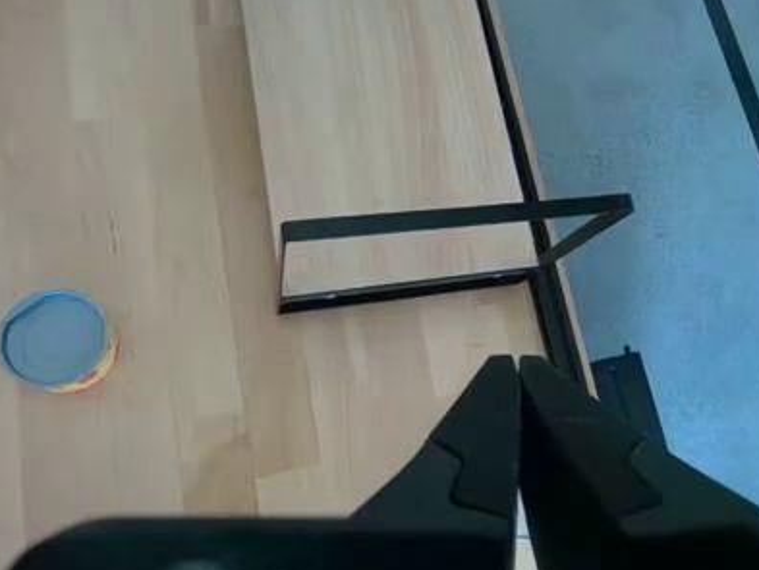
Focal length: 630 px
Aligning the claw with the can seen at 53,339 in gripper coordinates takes 26.4cm left and 12.3cm down.
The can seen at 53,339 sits 39.4cm from the gripper's fingertips.
